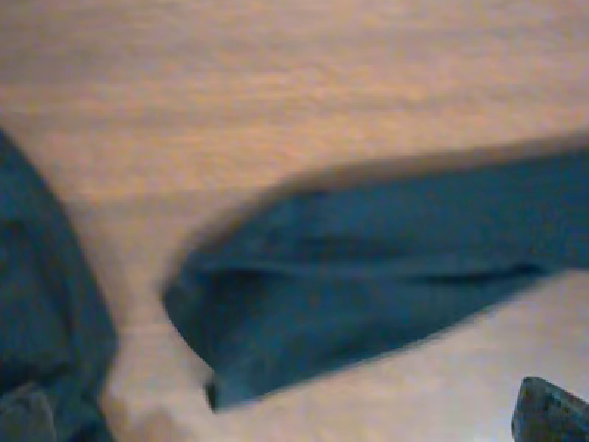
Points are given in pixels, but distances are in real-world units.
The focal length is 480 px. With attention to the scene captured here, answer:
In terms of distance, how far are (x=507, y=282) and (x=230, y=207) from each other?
0.530 ft

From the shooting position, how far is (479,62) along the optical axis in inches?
10.78

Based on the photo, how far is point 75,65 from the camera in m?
0.28

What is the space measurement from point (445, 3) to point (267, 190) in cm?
14.6

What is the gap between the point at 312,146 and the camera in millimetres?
276

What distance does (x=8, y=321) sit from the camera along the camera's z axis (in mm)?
257

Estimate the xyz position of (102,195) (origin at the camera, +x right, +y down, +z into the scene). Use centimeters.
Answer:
(-11.4, -1.5, 28.1)

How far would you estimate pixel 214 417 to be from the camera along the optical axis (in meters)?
0.28

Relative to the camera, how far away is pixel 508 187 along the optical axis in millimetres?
265

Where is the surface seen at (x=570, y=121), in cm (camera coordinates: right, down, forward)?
(15.5, -5.6, 27.1)

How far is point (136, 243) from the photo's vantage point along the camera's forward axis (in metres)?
0.28

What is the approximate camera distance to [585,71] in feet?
0.89

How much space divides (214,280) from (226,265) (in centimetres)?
1.1

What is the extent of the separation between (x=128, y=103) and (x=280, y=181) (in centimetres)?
10.1

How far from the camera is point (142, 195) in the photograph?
280 mm

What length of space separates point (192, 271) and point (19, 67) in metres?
0.16

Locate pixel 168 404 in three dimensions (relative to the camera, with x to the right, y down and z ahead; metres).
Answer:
(-0.074, 0.108, 0.276)

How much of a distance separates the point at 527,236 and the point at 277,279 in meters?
0.14
